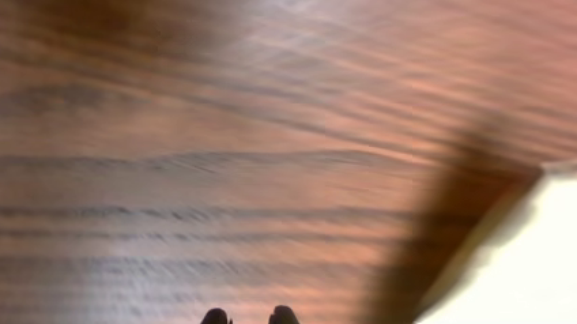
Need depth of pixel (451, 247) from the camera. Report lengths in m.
0.157 metres.
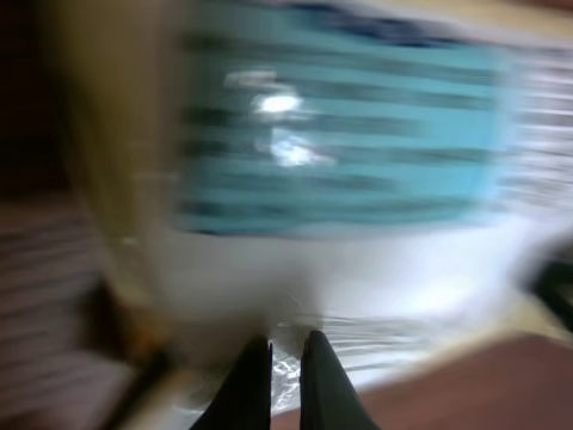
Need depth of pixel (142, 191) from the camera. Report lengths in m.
0.091 metres.
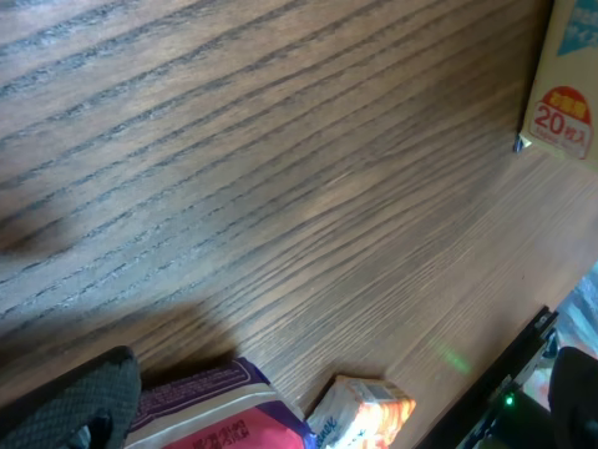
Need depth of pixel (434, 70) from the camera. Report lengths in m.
0.166 metres.
